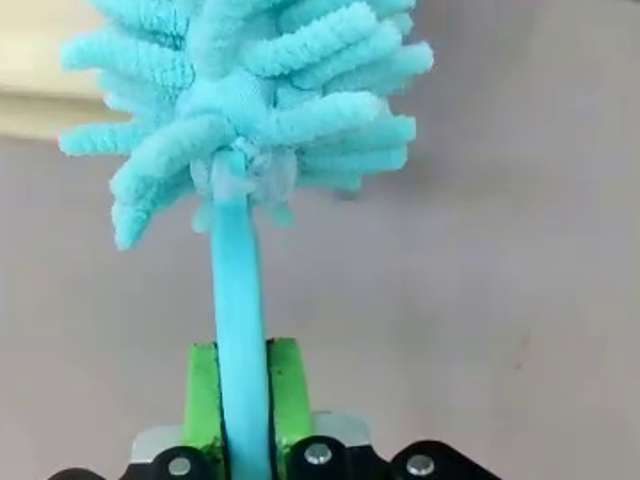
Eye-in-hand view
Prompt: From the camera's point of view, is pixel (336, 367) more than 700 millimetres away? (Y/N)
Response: N

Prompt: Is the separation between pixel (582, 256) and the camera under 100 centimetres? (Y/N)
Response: Y

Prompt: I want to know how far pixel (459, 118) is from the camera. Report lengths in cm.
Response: Approx. 52.3 centimetres

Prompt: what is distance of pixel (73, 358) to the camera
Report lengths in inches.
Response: Approx. 21.2 inches

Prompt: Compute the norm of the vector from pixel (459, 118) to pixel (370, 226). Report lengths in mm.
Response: Approx. 118 millimetres

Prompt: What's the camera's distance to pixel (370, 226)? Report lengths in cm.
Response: Approx. 52.7 centimetres

